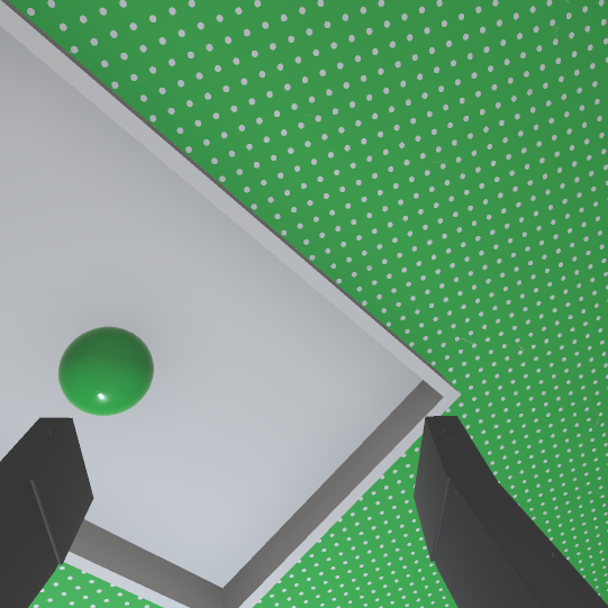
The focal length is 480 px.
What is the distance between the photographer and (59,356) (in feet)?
0.818

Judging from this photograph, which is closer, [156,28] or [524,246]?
[156,28]

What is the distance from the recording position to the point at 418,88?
24.1 centimetres

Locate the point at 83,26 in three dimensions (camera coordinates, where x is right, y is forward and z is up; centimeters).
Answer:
(-9.5, 20.8, 12.0)

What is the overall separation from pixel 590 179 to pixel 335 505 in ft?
0.783

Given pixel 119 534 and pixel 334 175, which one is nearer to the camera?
pixel 334 175

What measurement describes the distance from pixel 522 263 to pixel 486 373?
72mm

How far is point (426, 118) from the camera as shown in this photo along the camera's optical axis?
24.6cm

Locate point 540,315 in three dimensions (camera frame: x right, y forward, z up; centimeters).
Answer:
(14.6, 29.6, -0.7)

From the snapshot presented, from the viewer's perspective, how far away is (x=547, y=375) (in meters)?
0.312

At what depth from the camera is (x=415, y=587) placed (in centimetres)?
35.2

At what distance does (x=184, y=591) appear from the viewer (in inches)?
11.50

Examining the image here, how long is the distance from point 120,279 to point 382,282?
5.49 inches

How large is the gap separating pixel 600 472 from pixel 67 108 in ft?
1.333

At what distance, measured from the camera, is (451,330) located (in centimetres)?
28.9

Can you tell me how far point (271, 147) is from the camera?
238 millimetres
